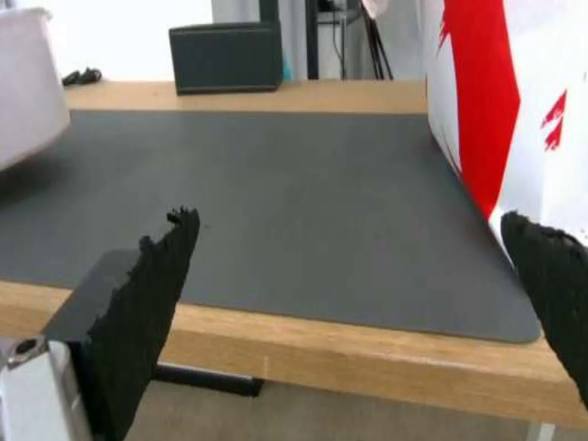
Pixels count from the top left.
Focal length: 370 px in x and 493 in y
For this image, determine the depth of the spot at [499, 26]. [cm] Roughly is fine. Spell it out.
Nineteen centimetres
For this image, determine the depth of the spot at [315, 246]. [cm] Roughly is fine. Spell it out.
Twenty-seven centimetres
For this image, determine the depth of the spot at [16, 19]. [cm] Roughly is fine. Spell it out.
Thirty-five centimetres
For this image, determine the depth of the spot at [408, 140]. [cm] Roughly is fine. Spell it out.
Forty-three centimetres
